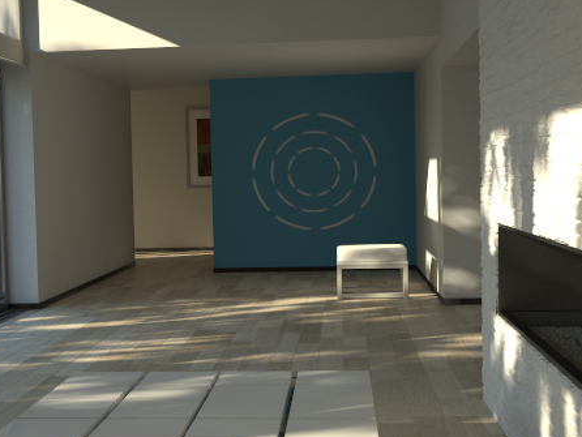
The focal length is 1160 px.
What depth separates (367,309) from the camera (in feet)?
30.9

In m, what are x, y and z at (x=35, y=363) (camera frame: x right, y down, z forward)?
(-1.55, 0.88, 6.93)

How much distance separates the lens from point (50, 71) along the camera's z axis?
10.4m

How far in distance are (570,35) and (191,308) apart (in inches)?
260

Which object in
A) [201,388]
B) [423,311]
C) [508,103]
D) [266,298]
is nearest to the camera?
[201,388]

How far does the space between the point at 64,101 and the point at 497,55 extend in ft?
21.9

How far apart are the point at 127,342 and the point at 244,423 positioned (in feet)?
13.5

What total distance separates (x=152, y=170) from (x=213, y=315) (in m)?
8.08

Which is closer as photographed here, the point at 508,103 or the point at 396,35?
the point at 508,103

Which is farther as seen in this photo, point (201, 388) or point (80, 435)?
point (201, 388)

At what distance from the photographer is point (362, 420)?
150 inches

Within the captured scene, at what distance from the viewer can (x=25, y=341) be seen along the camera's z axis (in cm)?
789

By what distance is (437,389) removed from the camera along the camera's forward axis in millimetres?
5957

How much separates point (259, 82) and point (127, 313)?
14.6 ft

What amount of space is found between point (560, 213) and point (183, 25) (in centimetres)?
644

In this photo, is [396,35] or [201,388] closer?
[201,388]

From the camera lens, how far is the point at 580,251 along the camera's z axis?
341 cm

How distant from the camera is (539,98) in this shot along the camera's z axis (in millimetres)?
3957

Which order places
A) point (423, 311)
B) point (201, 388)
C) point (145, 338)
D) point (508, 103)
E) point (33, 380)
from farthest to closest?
point (423, 311)
point (145, 338)
point (33, 380)
point (508, 103)
point (201, 388)

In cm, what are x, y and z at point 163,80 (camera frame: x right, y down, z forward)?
(-144, -156, 1302)

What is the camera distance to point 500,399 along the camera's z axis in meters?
5.06

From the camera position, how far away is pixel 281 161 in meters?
13.1

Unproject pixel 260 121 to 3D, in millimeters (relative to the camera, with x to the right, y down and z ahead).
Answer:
(-352, -1088, 13098)
